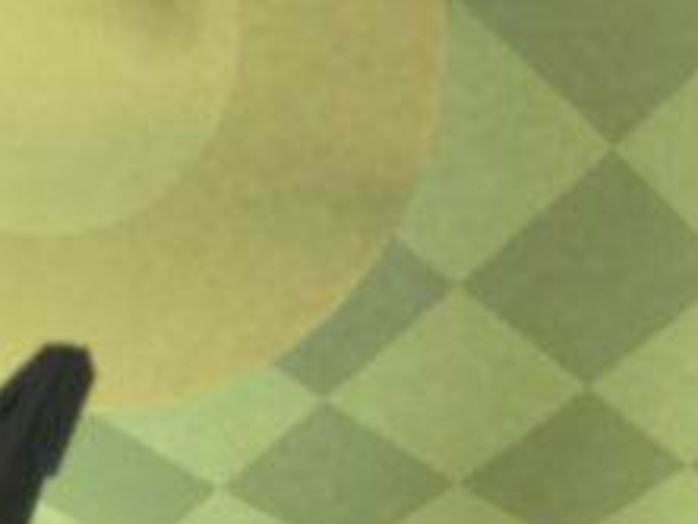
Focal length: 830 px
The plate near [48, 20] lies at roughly 148 millimeters from the camera.
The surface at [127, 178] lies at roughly 166 millimeters from the camera.
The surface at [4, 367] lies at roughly 178 millimeters from the camera.
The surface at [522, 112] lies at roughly 159 millimeters from the camera.
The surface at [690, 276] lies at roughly 179 millimeters from the camera.
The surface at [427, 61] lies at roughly 133 millimeters from the camera.
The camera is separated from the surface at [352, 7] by 135 millimeters.
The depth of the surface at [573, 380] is 197 millimeters.
